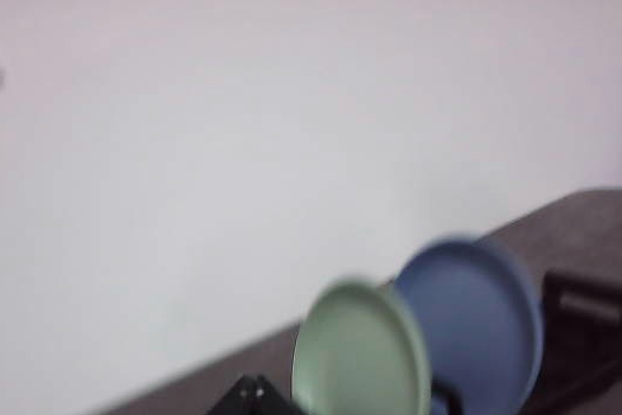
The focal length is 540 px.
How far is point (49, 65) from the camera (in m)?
0.665
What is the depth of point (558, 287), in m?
0.608
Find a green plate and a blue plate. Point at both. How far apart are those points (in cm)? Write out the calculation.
Green plate: pixel (359, 361), depth: about 51.0 cm
Blue plate: pixel (470, 295), depth: about 52.3 cm
Difference in the image plane: about 12.6 cm
Depth difference = 52.3 - 51.0 = 1.3 cm
Distance = sqrt(difference in the image plane^2 + depth difference^2) = sqrt(12.6^2 + 1.3^2) = 12.7 cm
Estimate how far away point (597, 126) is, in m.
1.048
